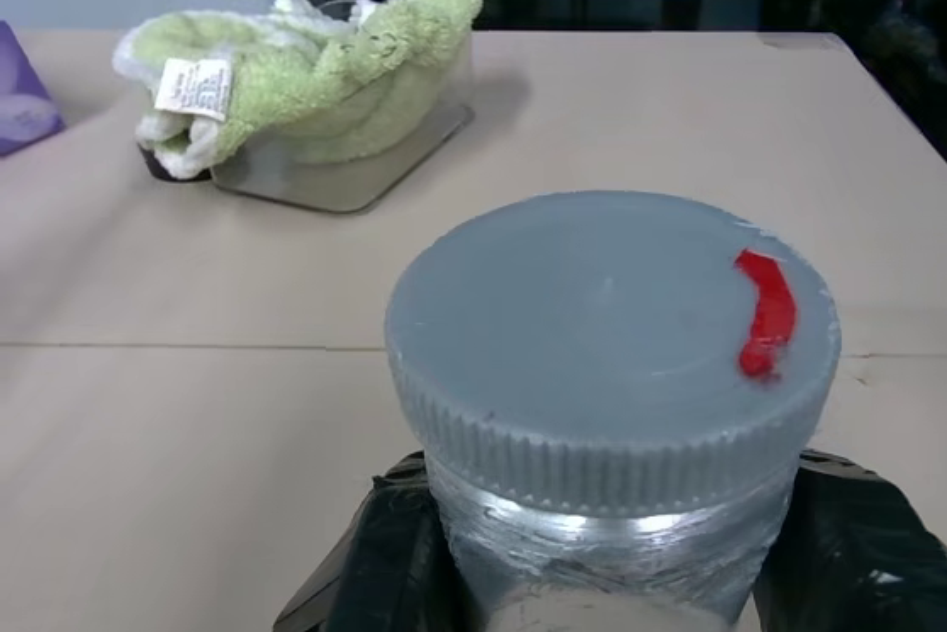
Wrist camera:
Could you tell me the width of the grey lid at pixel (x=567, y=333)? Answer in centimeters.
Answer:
It measures about 4.0cm.
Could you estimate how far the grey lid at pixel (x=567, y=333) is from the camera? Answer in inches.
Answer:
It's about 2.4in away.
